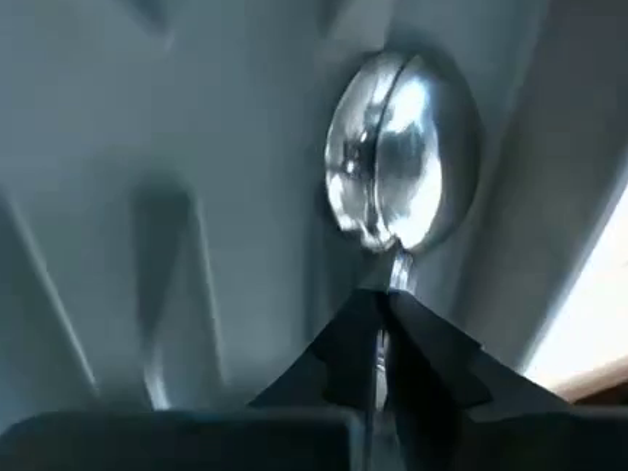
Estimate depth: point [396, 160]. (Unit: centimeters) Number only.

13.8

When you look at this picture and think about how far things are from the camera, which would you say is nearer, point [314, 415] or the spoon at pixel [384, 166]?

point [314, 415]

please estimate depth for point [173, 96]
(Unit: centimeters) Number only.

13.5

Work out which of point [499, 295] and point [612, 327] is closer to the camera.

point [499, 295]

